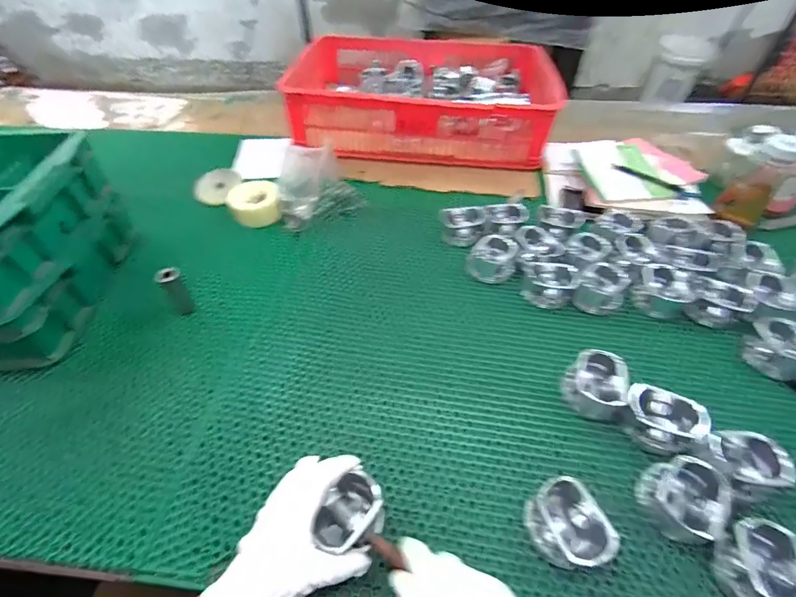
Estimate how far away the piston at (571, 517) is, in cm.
39.9
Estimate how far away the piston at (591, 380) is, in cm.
50.8
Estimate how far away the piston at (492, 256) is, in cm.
67.4
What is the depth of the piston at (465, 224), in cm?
73.7
